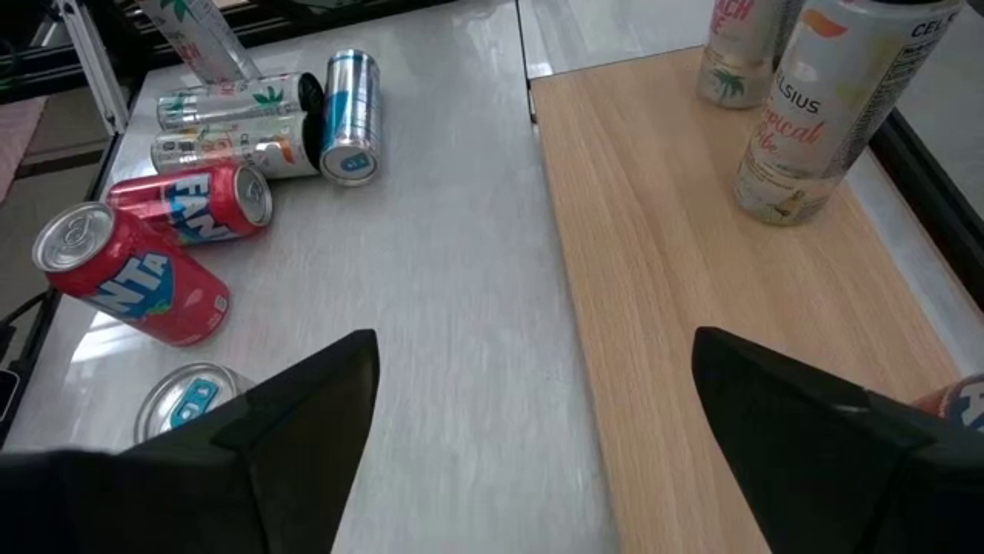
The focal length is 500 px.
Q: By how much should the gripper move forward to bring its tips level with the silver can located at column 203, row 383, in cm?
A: 11.3 cm.
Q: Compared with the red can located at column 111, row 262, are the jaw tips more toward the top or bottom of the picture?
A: Bottom.
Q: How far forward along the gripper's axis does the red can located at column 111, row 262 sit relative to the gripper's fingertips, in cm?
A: 20.4 cm.
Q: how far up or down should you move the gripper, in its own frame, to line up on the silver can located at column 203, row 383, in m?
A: Down by 0.079 m.
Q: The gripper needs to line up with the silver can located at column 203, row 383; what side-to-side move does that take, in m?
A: Left by 0.152 m.
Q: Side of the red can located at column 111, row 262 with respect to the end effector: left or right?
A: Left.
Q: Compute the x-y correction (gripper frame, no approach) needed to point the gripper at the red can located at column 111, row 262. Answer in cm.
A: Left by 25.4 cm, down by 4.7 cm.
